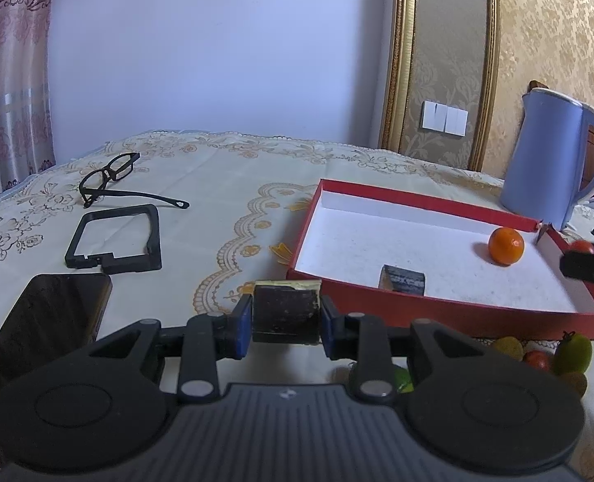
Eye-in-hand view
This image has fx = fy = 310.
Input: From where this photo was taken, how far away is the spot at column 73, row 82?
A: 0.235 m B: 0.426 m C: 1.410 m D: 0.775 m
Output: D
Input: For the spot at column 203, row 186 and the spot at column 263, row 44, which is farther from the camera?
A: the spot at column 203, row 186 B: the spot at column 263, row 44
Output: B
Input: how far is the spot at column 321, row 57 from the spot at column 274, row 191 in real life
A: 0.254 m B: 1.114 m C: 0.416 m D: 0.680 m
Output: D
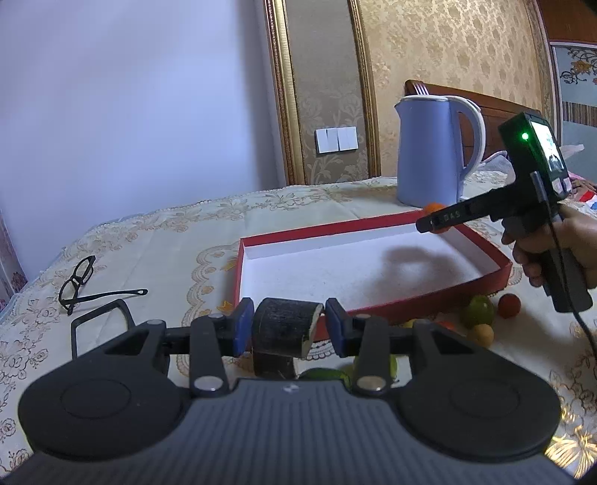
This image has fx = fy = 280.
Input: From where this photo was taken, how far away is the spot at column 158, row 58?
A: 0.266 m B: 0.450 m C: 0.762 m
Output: C
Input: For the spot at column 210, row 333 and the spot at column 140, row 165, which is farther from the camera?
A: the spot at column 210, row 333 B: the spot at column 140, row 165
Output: B
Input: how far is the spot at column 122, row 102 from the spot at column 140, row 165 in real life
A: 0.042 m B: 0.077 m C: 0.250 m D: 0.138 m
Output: C
